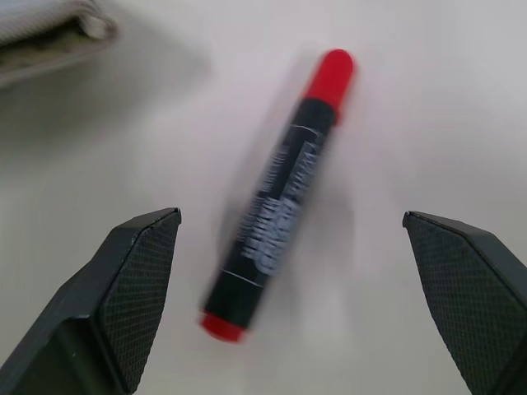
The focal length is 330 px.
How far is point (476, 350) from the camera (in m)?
0.067
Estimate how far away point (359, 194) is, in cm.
12.4
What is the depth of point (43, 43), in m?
0.100
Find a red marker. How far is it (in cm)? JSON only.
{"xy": [280, 198], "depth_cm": 11.4}
